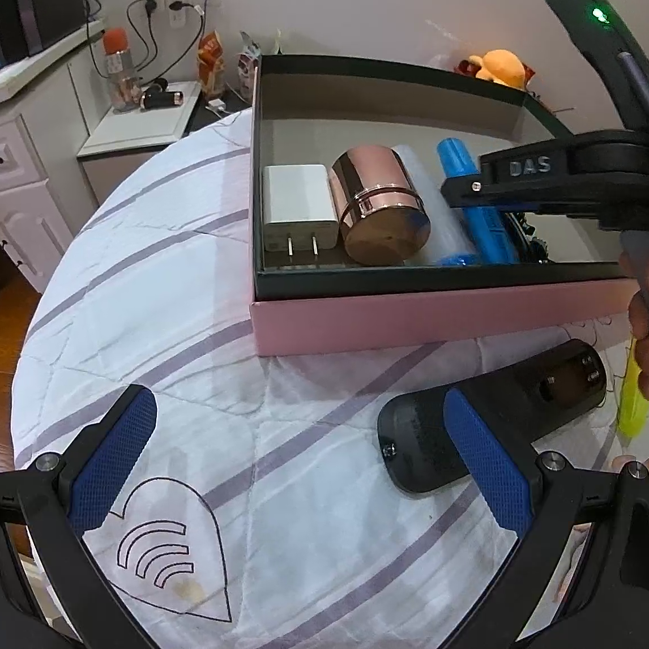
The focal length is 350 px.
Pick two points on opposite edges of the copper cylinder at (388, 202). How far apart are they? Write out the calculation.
Real span ≈ 4.2 cm
Endpoints: (337, 215), (418, 195)
Span in the image = sqrt((418 - 337)^2 + (215 - 195)^2) = 83 px
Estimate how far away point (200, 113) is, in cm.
88.4
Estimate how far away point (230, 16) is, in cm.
79.1
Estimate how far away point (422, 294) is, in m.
0.128
